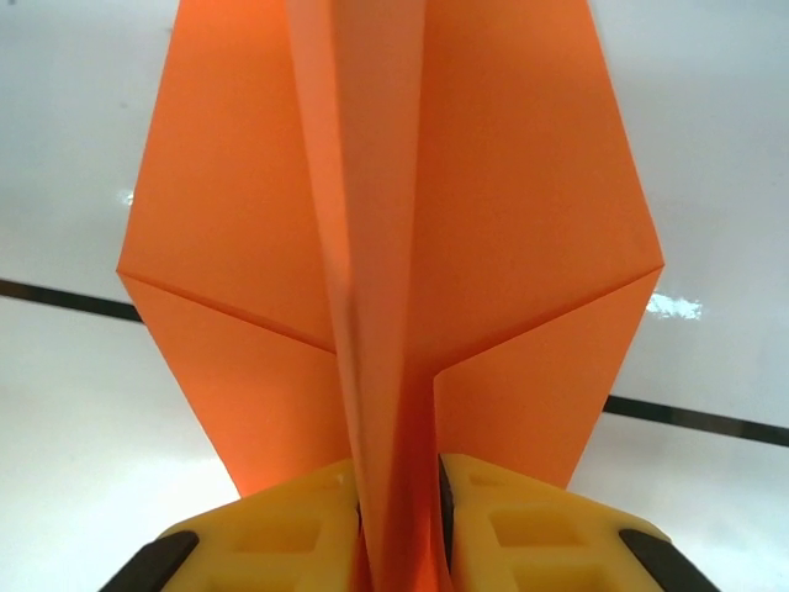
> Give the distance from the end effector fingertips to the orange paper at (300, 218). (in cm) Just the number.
5.4
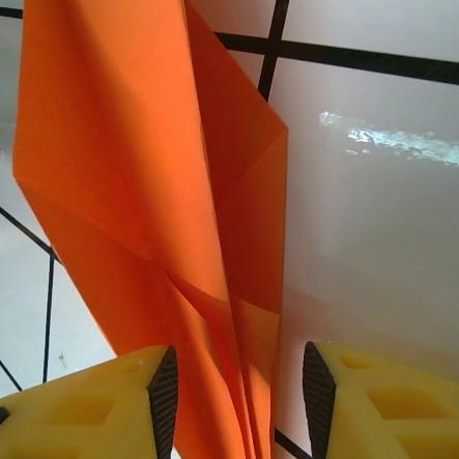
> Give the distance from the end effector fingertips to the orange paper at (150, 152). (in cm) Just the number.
5.5
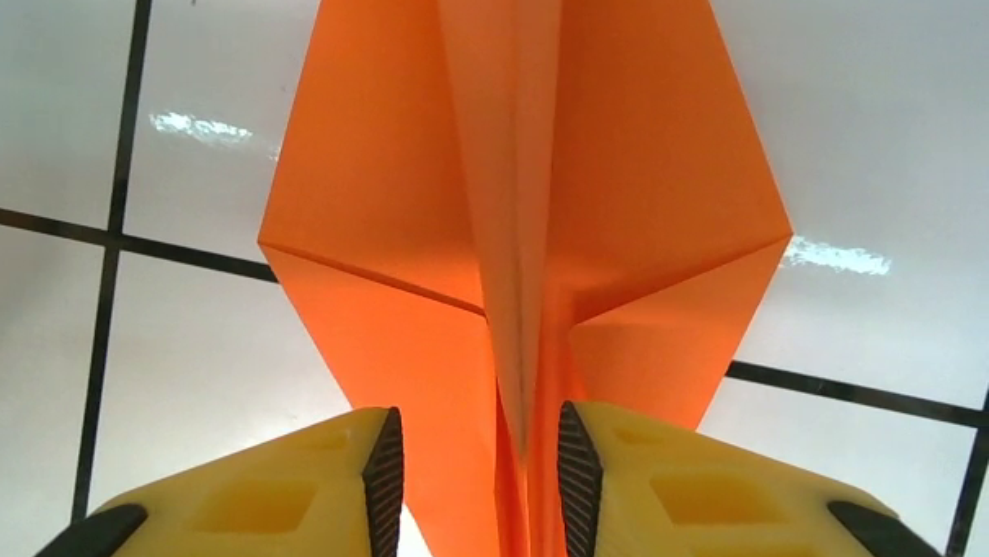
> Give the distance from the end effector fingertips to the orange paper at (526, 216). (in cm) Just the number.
4.6
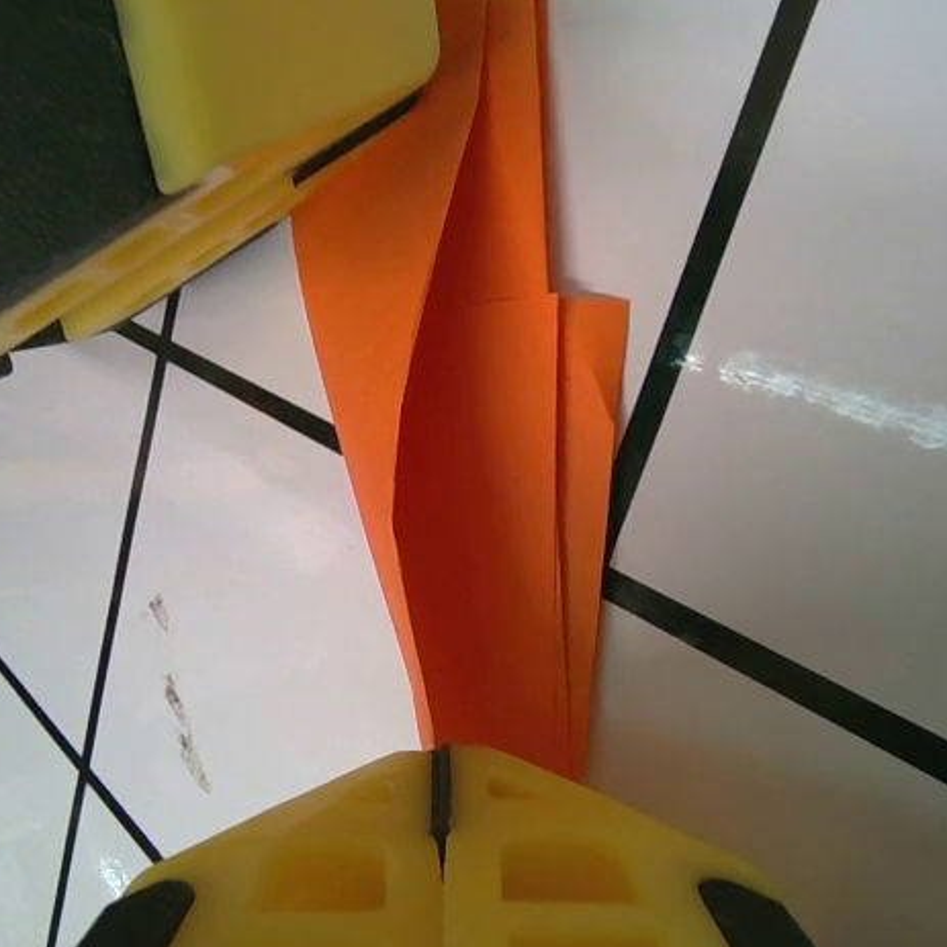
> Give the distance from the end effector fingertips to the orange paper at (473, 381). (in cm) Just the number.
5.1
